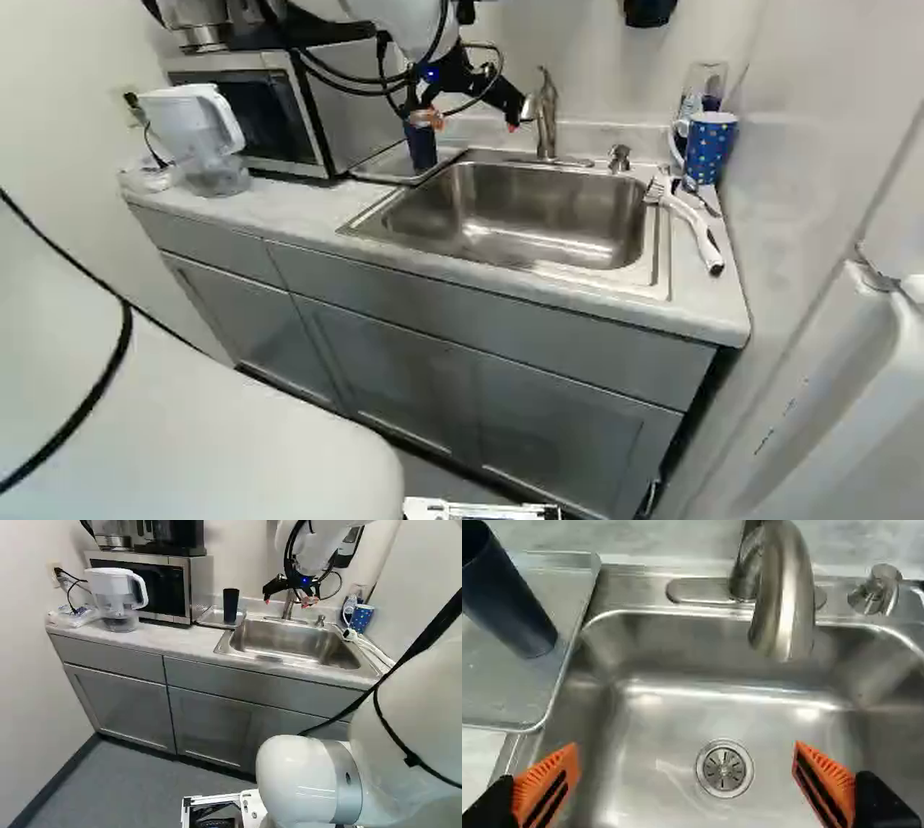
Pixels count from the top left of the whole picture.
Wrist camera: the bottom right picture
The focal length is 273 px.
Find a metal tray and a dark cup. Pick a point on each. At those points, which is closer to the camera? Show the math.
Metal tray: at (468, 685), depth ≈ 40.0 cm
Dark cup: at (489, 587), depth ≈ 29.3 cm
Compare the depths: 29.3 < 40.0
Closer: dark cup
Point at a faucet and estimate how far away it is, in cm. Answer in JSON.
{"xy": [783, 585], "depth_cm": 20.3}
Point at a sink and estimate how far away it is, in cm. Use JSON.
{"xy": [640, 778], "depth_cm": 54.1}
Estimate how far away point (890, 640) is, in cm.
42.3
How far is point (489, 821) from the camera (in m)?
0.111
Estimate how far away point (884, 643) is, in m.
0.431
